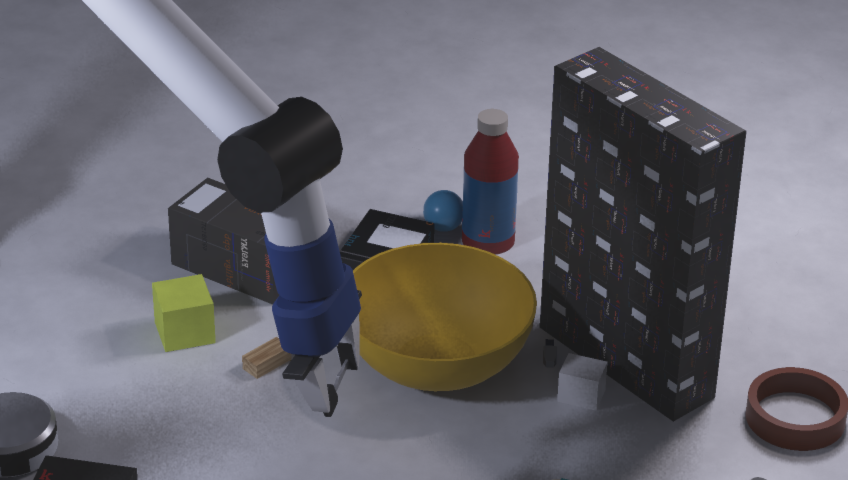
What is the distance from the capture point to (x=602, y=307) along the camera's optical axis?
6.606ft

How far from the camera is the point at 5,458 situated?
1900mm

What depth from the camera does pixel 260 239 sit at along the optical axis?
2.101 metres

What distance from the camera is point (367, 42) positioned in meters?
2.555

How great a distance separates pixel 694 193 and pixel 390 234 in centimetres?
42.7

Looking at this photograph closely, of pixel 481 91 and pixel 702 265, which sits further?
pixel 481 91

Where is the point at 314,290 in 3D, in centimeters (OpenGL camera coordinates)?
(-8.8, -4.1, -174.4)

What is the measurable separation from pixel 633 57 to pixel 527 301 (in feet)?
1.899

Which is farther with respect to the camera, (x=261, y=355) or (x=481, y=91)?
(x=481, y=91)

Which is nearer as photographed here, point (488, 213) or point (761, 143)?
point (488, 213)

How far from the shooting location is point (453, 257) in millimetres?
2098

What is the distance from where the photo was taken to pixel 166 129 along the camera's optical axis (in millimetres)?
2392

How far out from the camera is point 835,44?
2567 millimetres

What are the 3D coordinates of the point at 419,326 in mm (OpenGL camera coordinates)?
(-4, -84, -2095)

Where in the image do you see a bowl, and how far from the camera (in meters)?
[442, 314], 2.102 meters

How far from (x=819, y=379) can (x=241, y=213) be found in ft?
1.911

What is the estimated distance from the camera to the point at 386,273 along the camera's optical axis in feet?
6.853

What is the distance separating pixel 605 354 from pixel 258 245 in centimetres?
35.2
